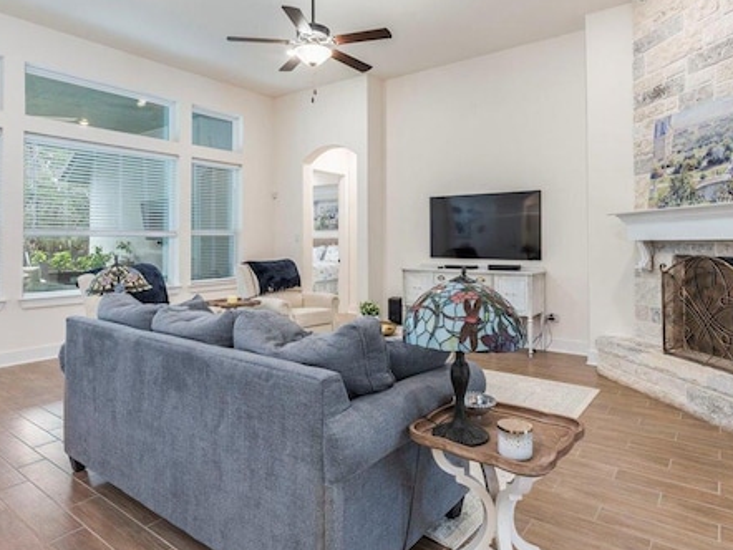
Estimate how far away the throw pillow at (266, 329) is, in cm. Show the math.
Endpoints: (234, 319), (307, 334)
Real size: about 29.1 cm
Size in pixels = sqrt((307 - 234)^2 + (334 - 319)^2) = 75 px
Focal length: about 490 px
Depth = focal length * real size / size in pixels = 490 * 29.1 / 75 = 190.1 cm
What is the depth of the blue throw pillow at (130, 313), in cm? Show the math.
Endpoints: (98, 302), (154, 316)
Real size: about 29.2 cm
Size in pixels = sqrt((154 - 98)^2 + (316 - 302)^2) = 58 px
Depth = focal length * real size / size in pixels = 490 * 29.2 / 58 = 246.7 cm
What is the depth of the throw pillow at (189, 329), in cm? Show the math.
Endpoints: (151, 323), (233, 330)
Real size: about 34.5 cm
Size in pixels = sqrt((233 - 151)^2 + (330 - 323)^2) = 82 px
Depth = focal length * real size / size in pixels = 490 * 34.5 / 82 = 206.2 cm
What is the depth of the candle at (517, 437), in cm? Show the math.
Endpoints: (515, 417), (515, 461)
Real size: about 12.7 cm
Size in pixels = 461 - 417 = 44 px
Depth = focal length * real size / size in pixels = 490 * 12.7 / 44 = 141.4 cm
